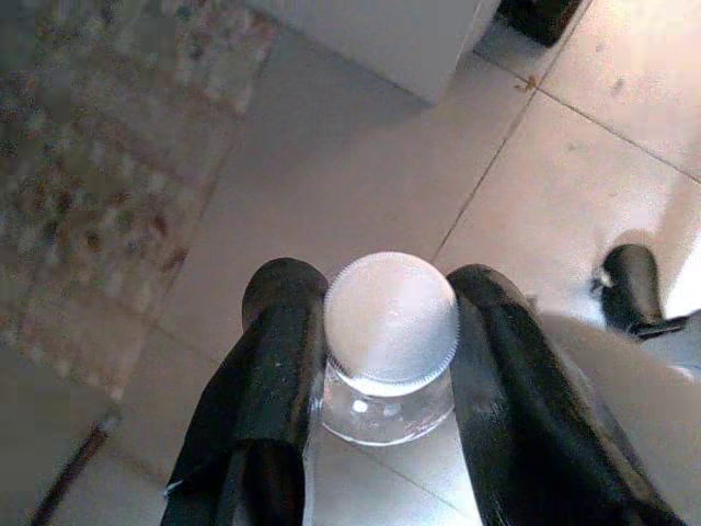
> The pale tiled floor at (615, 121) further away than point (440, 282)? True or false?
true
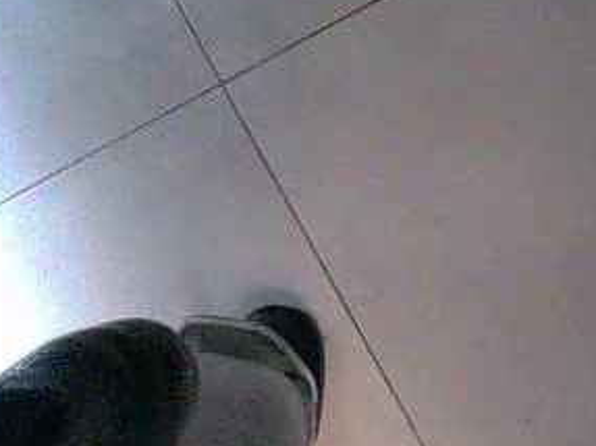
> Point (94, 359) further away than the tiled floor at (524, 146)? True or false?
false
